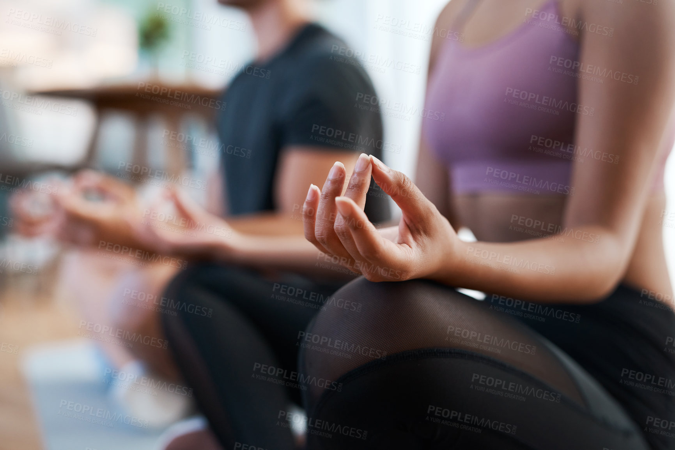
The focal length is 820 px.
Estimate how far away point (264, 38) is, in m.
1.982
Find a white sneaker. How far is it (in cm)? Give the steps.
Position in the image: (147, 396)
Edge pixels: (111, 378), (185, 415)
Size in pixels = √((185 - 111)² + (415 - 378)²) = 83 px
Physical size ≈ 20.1 cm
Depth = focal length · physical size / size in pixels = 820 · 20.1 / 83 = 198.6 cm
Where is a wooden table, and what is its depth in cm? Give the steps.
Position in the image: (143, 110)
Edge pixels: (31, 94), (215, 113)
Size in pixels = √((215 - 31)² + (113 - 94)²) = 185 px
Physical size ≈ 76.3 cm
Depth = focal length · physical size / size in pixels = 820 · 76.3 / 185 = 338.2 cm
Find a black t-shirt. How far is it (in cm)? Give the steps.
Position in the image: (296, 117)
Edge pixels: (225, 183), (358, 61)
Size in pixels = √((358 - 225)² + (183 - 61)²) = 180 px
Physical size ≈ 39.3 cm
Depth = focal length · physical size / size in pixels = 820 · 39.3 / 180 = 179.0 cm
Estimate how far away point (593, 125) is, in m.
1.194
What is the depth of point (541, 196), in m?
1.297
